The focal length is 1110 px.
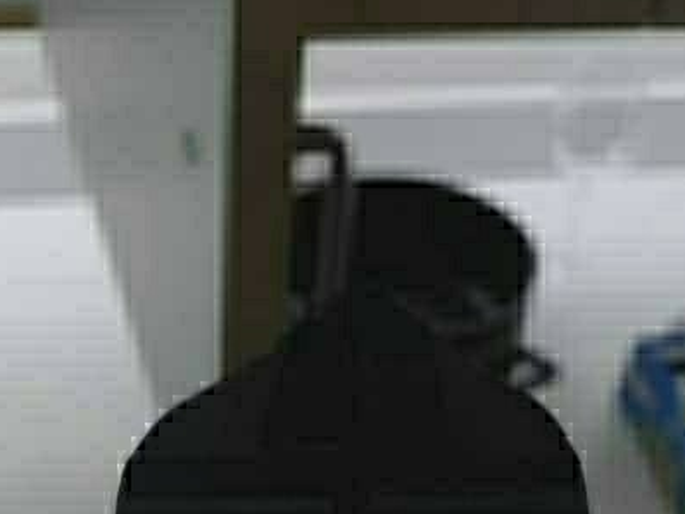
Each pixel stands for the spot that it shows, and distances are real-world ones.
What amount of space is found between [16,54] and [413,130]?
1.100 ft

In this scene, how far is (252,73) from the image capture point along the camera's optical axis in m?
0.262

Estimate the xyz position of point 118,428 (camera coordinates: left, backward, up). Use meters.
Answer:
(0.160, -0.800, -0.123)

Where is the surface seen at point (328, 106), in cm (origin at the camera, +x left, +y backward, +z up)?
(1.2, -95.8, 13.0)

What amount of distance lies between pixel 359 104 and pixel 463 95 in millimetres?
90

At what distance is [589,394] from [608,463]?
0.250ft

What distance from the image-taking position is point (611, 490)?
779 millimetres

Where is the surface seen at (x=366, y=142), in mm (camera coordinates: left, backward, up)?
(-21, -976, 101)

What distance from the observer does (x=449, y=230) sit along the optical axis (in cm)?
97.8

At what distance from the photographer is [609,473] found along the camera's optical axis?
0.796 m

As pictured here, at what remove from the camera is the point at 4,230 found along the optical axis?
0.978 m

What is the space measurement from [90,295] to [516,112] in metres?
0.397

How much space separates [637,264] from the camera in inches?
39.89

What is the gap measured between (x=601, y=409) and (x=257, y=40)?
659 mm

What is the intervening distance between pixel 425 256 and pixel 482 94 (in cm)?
15.1

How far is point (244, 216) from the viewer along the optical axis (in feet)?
0.924

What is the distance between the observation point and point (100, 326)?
886 millimetres

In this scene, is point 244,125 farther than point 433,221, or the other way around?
point 433,221

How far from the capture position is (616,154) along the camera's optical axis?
3.270 feet
